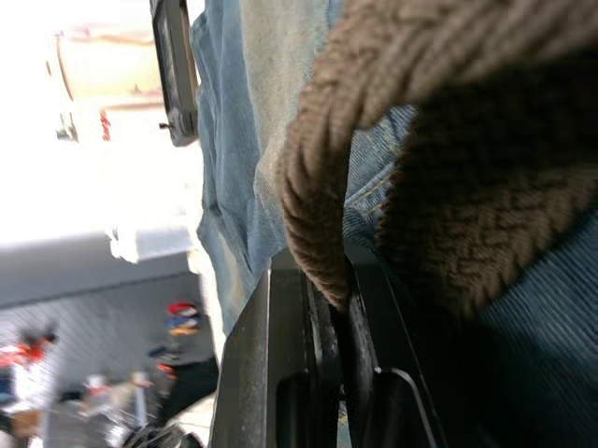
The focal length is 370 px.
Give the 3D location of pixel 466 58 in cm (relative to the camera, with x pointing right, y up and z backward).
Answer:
(2.4, 2.3, -5.3)

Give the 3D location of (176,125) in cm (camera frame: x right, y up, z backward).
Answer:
(-16.9, 12.9, -50.1)

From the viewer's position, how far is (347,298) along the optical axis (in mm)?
67

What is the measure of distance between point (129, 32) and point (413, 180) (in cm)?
57.5

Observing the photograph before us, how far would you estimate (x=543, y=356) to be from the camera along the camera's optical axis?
0.215 feet

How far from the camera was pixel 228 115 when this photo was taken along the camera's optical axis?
22.6 centimetres

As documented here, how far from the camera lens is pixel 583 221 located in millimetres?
60

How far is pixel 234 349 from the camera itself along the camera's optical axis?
0.063 m

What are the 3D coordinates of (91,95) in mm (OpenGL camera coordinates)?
(-325, 193, -565)

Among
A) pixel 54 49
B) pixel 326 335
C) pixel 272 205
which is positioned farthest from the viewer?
pixel 54 49

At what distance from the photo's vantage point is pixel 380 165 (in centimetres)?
9.5

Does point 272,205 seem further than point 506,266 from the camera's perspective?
Yes

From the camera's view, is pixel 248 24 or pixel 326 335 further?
pixel 248 24

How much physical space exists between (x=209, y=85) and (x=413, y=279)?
0.247 m

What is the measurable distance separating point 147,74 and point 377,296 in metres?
0.606

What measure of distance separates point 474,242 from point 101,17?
23.64 inches

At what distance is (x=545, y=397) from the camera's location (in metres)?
0.066

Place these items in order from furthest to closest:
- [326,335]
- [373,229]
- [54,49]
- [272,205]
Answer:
1. [54,49]
2. [272,205]
3. [373,229]
4. [326,335]

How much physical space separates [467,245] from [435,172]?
1.5 cm

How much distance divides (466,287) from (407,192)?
2.2 centimetres

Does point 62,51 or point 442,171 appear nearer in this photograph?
point 442,171

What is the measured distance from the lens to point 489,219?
2.61 inches

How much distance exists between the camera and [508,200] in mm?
64
